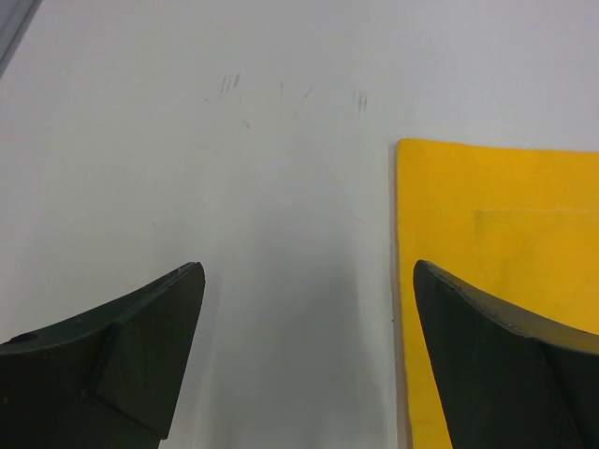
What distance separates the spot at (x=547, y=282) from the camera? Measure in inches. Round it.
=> approx. 8 inches
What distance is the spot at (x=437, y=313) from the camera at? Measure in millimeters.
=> approx. 121 millimeters
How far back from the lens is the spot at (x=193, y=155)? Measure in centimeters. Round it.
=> approx. 23 centimeters
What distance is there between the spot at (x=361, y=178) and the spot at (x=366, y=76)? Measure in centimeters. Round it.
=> approx. 9 centimeters
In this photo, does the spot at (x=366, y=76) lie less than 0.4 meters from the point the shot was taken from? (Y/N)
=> Y
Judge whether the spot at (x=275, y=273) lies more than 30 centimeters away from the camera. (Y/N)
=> N
